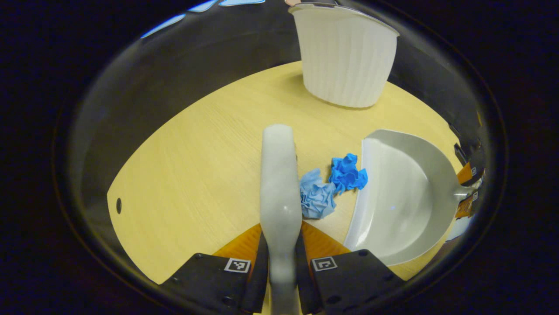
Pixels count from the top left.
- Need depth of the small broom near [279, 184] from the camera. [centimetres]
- Roughly 12 centimetres.
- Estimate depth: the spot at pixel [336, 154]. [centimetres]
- Roughly 20 centimetres.
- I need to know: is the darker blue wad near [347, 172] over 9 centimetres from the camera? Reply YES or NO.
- YES.
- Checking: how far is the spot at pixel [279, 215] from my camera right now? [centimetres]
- Roughly 11 centimetres.
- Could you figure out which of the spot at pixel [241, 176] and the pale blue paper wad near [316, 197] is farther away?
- The spot at pixel [241, 176].
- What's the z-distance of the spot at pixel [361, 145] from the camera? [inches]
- Roughly 8 inches.
